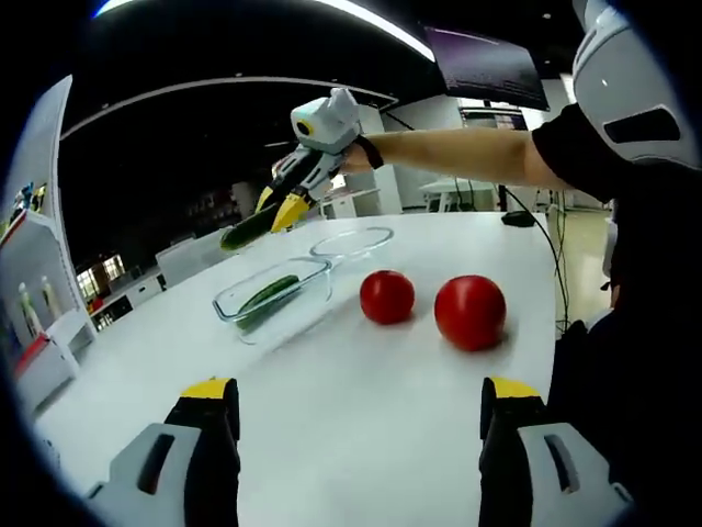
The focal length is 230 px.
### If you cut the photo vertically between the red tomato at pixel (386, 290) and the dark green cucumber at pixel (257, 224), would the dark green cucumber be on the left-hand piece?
Yes

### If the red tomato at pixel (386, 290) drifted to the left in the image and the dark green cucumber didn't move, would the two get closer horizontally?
Yes

